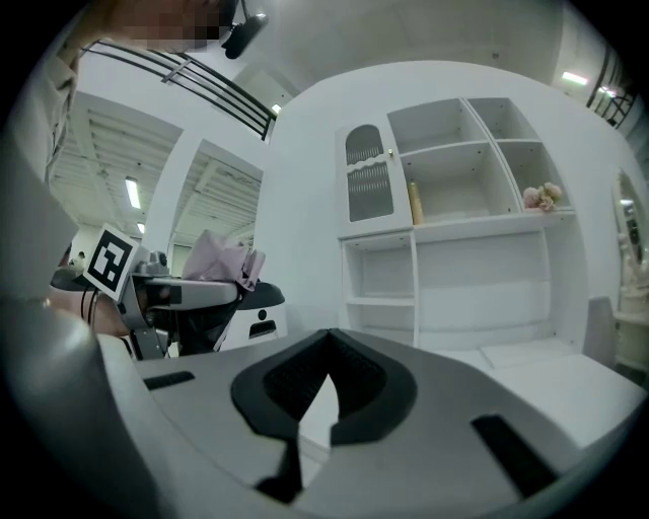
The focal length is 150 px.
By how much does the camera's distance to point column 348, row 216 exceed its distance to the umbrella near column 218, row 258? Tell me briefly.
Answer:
Just about 18.0 in.
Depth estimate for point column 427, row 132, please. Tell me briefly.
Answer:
That's 25.0 in.
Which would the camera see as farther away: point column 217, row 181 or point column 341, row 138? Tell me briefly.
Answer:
Point column 217, row 181 is farther.
